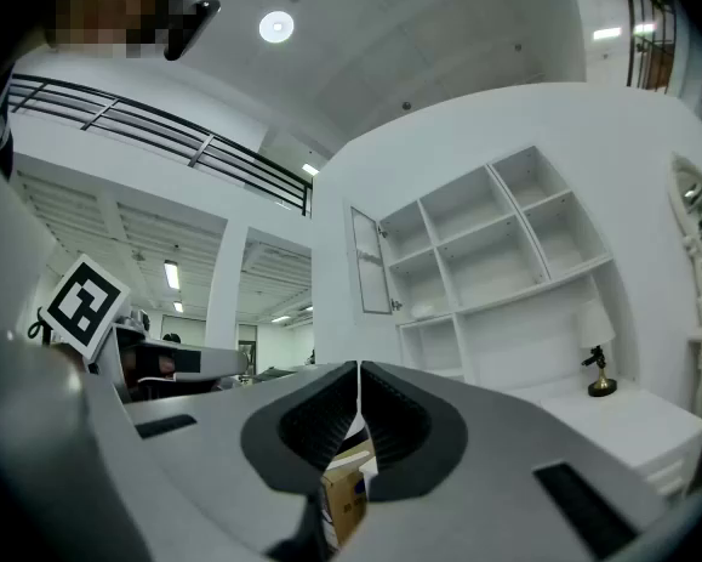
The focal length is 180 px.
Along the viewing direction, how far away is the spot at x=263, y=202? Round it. About 2.0 meters from the camera.
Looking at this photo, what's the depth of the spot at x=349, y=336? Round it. About 1.5 meters from the camera.
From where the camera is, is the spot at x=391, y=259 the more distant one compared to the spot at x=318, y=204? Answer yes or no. no
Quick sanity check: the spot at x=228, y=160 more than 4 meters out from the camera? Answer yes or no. no
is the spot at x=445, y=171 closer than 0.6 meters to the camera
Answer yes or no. no
